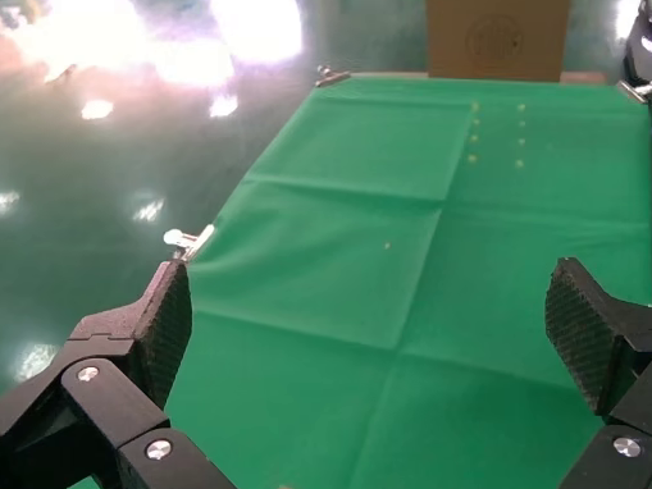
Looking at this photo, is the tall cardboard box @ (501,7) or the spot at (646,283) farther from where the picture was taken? tall cardboard box @ (501,7)
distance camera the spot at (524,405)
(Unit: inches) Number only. 21.1
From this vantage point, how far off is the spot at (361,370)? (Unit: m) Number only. 0.584
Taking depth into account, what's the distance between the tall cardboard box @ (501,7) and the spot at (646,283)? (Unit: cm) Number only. 99.2
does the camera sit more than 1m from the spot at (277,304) no
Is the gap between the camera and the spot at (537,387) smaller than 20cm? no
